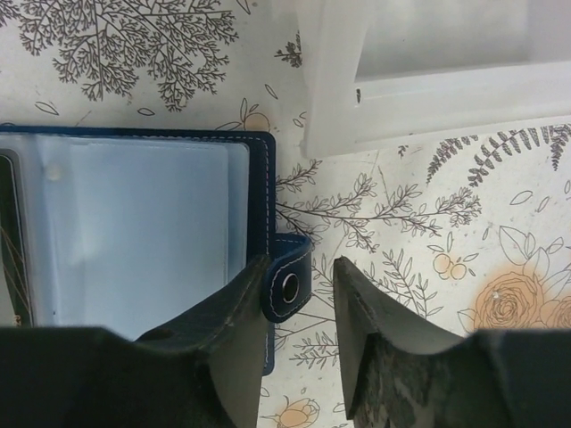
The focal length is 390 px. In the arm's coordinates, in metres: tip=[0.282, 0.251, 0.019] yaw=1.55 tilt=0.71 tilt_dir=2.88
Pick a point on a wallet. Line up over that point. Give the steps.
Wallet: at (122, 216)
Spot straight below the gripper: (301, 265)
Error right in the picture ~ -0.066 m
Error up in the picture ~ 0.021 m
Picture right, in the arm's axes = (cos(yaw), sin(yaw)) = (cos(1.55), sin(1.55)) = (0.021, 1.000)
Picture up, in the arm's axes = (-sin(yaw), cos(yaw)) = (-1.000, 0.021)
Move = error right * picture right + error up * picture up = -0.066 * (0.021, 1.000) + 0.021 * (-1.000, 0.021) = (-0.022, -0.066) m
Goal = tip + move = (0.282, 0.251) + (-0.022, -0.066) = (0.260, 0.185) m
Length of the move = sqrt((-0.022)**2 + (-0.066)**2) = 0.070 m
Lined up before moving (within 0.02 m)? 0.070 >= 0.02, so no
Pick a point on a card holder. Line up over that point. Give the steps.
Card holder: at (80, 153)
Spot straight below the gripper: (301, 265)
Error right in the picture ~ -0.079 m
Error up in the picture ~ 0.043 m
Picture right, in the arm's axes = (cos(yaw), sin(yaw)) = (cos(1.55), sin(1.55)) = (0.021, 1.000)
Picture up, in the arm's axes = (-sin(yaw), cos(yaw)) = (-1.000, 0.021)
Move = error right * picture right + error up * picture up = -0.079 * (0.021, 1.000) + 0.043 * (-1.000, 0.021) = (-0.045, -0.078) m
Goal = tip + move = (0.282, 0.251) + (-0.045, -0.078) = (0.237, 0.173) m
Length of the move = sqrt((-0.045)**2 + (-0.078)**2) = 0.090 m
Lined up before moving (within 0.02 m)? 0.090 >= 0.02, so no
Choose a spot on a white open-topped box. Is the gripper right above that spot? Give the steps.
White open-topped box: at (384, 61)
Spot straight below the gripper: (301, 265)
Error right in the picture ~ 0.036 m
Error up in the picture ~ 0.079 m
Picture right, in the arm's axes = (cos(yaw), sin(yaw)) = (cos(1.55), sin(1.55)) = (0.021, 1.000)
Picture up, in the arm's axes = (-sin(yaw), cos(yaw)) = (-1.000, 0.021)
Move = error right * picture right + error up * picture up = 0.036 * (0.021, 1.000) + 0.079 * (-1.000, 0.021) = (-0.078, 0.038) m
Goal = tip + move = (0.282, 0.251) + (-0.078, 0.038) = (0.204, 0.289) m
Length of the move = sqrt((-0.078)**2 + 0.038**2) = 0.087 m
Lined up (within 0.02 m)? 0.087 >= 0.02, so no
